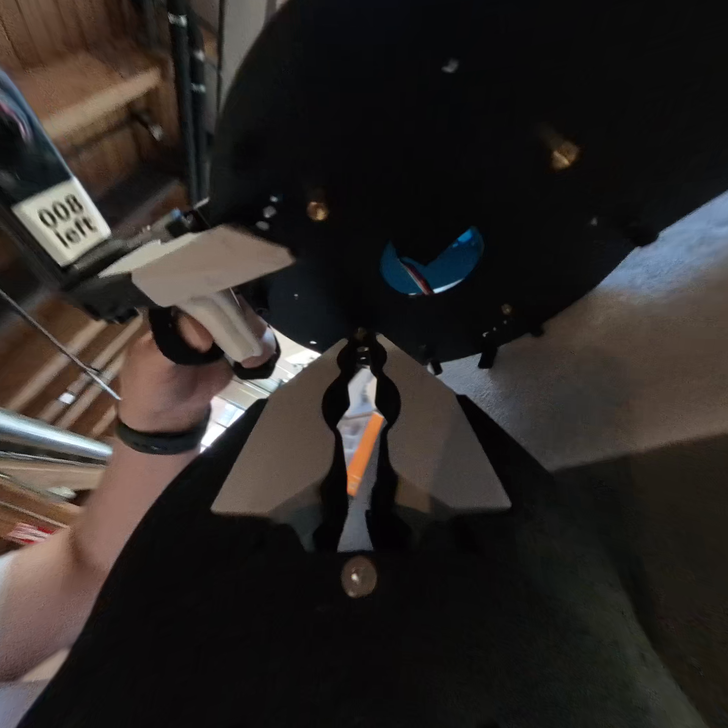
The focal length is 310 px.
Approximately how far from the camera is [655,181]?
0.316ft

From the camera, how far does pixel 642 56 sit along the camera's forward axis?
2.82 inches

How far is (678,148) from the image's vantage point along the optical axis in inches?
3.48

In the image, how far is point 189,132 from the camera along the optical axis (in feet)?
9.614

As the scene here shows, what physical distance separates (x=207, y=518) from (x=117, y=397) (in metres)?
5.515

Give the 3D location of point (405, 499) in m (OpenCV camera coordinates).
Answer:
(0.009, 0.031, 0.069)

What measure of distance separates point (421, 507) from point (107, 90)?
3.432m

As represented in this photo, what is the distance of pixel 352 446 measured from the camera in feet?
3.798

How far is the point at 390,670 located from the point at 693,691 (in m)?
0.071

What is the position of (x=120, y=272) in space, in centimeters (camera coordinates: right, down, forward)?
(-9.5, -3.6, 11.9)

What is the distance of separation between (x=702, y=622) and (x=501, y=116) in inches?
5.00

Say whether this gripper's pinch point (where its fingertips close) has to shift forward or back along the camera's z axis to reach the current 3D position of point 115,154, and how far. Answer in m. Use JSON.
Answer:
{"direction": "forward", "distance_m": 2.757}

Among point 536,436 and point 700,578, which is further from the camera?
point 536,436

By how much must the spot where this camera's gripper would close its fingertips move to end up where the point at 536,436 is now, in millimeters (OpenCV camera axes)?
(72, 43, -28)

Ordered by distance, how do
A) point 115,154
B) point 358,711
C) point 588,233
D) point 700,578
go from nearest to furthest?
point 358,711
point 700,578
point 588,233
point 115,154

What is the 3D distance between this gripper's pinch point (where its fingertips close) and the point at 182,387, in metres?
0.125

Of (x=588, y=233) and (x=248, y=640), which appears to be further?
(x=588, y=233)

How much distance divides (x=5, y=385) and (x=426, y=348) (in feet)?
14.856

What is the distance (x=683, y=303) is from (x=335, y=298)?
124mm

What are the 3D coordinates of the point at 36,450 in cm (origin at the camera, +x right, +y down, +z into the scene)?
(-392.8, 103.4, 366.1)

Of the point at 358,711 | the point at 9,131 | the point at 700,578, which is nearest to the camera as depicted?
the point at 358,711

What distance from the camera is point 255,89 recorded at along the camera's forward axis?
0.073m

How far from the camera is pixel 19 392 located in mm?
3038

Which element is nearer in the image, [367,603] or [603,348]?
[367,603]

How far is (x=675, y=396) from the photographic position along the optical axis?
0.090 m

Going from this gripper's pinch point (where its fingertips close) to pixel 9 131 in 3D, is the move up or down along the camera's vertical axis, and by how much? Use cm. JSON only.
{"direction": "up", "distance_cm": 9.2}

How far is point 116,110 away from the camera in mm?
2669
